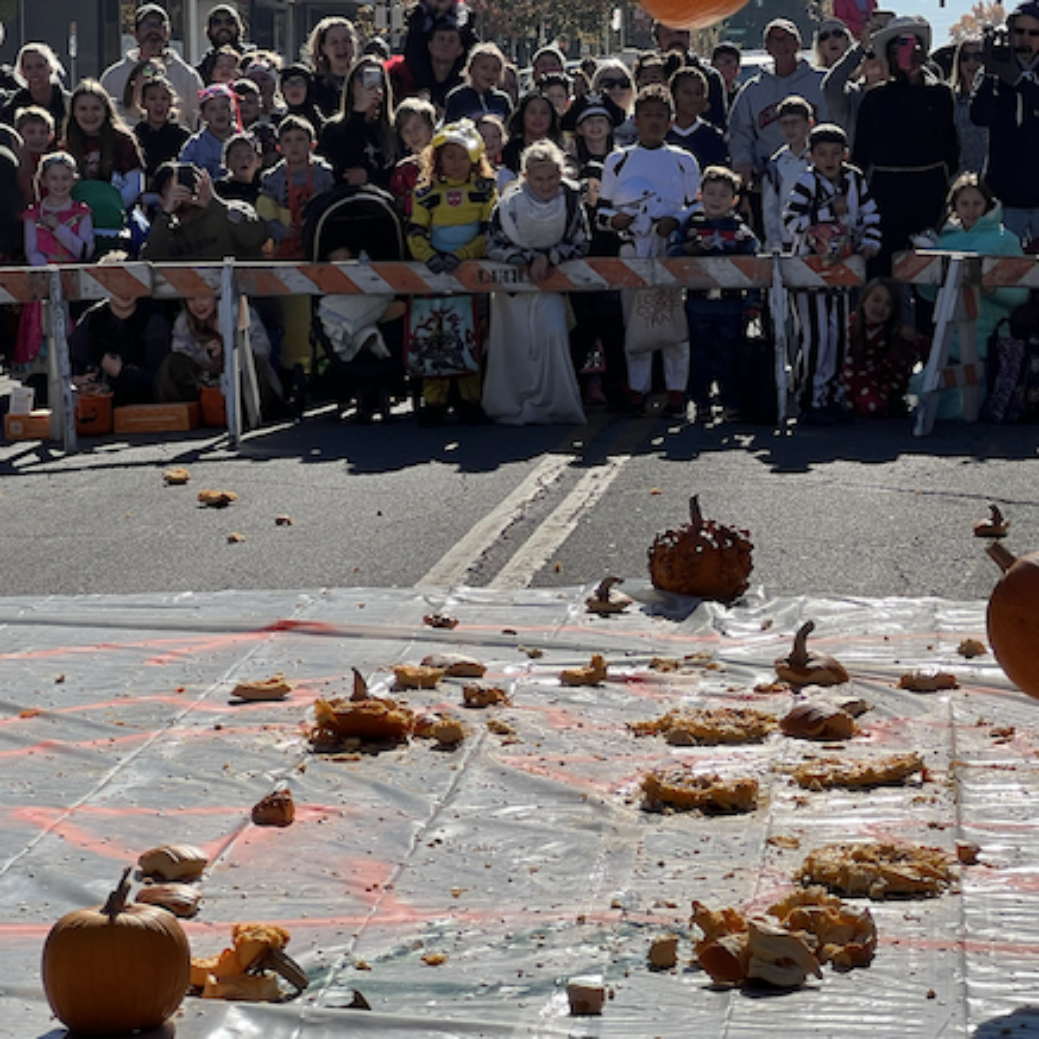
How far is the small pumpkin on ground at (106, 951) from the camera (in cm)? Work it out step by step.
Endpoints: (125, 868), (125, 1035)
Real span ≈ 31.9 cm
Span in the image = 1035 - 868 = 167 px
Focal length ≈ 2440 px
Distance = focal length × real span / span in the image = 2440 × 31.9 / 167 = 466.1 cm
